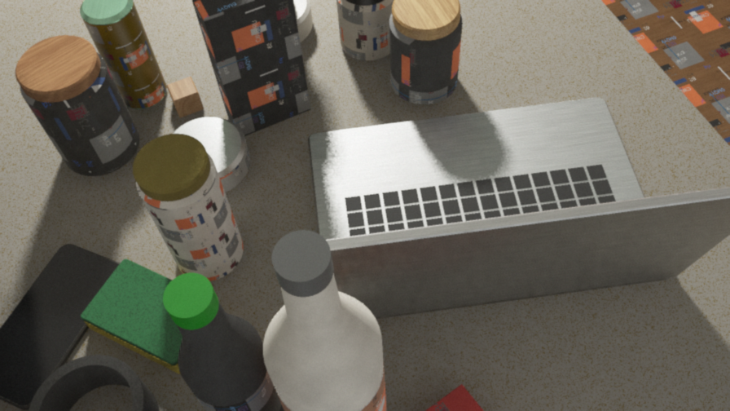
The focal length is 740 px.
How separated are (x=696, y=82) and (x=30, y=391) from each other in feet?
6.126

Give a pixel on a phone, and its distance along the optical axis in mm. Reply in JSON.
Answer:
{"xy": [49, 321], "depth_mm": 682}

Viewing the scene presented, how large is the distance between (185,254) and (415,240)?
260 millimetres

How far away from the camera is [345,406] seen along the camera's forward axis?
461 millimetres

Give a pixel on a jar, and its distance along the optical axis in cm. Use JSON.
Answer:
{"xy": [424, 49], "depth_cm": 73.9}

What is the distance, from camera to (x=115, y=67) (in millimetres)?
772

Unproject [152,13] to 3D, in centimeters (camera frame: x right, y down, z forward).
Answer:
(-26.5, -24.0, 91.9)

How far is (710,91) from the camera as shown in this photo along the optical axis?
1976 mm

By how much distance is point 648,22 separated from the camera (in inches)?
83.80

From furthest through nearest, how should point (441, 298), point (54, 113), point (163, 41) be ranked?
point (163, 41), point (54, 113), point (441, 298)

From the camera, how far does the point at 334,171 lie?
0.757 m

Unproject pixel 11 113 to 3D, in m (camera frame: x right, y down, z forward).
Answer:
(-0.402, -0.104, 0.837)

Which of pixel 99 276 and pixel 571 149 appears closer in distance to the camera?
pixel 99 276

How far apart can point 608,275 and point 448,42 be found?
0.908 ft

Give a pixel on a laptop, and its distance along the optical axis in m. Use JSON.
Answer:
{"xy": [494, 184], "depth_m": 0.739}

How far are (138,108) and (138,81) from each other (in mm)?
42

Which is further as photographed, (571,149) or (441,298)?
(571,149)

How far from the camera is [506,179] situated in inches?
29.17

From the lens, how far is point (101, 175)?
0.783 meters

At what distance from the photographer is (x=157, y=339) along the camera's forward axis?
25.49 inches

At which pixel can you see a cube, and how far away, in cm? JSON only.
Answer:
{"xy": [185, 96], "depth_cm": 80.1}
